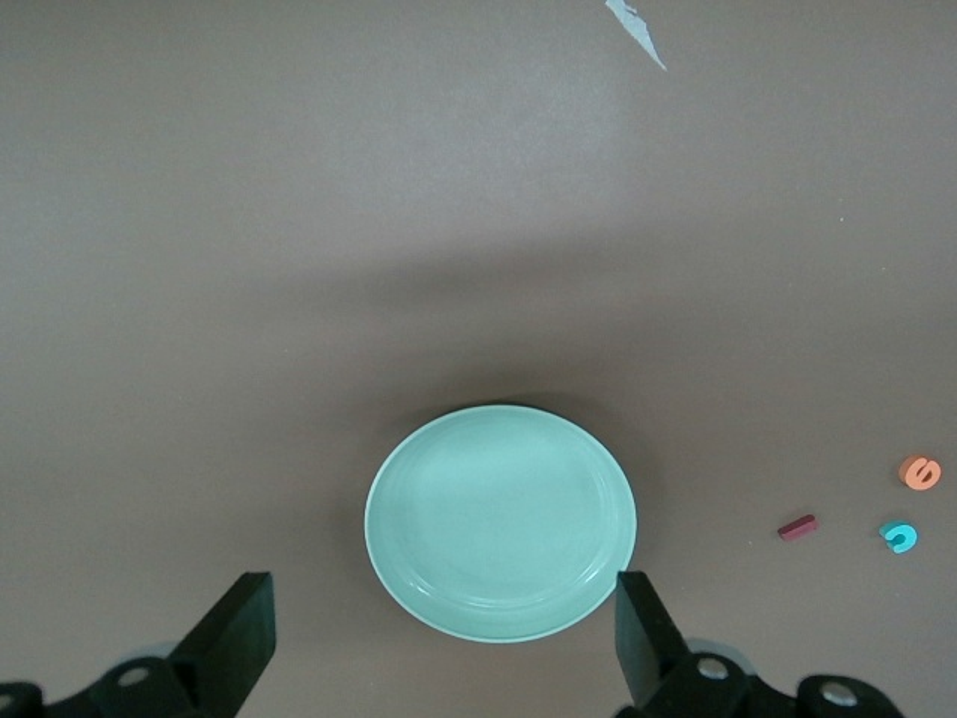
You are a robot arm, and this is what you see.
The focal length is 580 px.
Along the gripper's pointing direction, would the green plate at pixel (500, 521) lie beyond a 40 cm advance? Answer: no
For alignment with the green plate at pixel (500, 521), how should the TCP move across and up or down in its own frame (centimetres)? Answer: It's 2.3 cm to the right and 8.0 cm down.
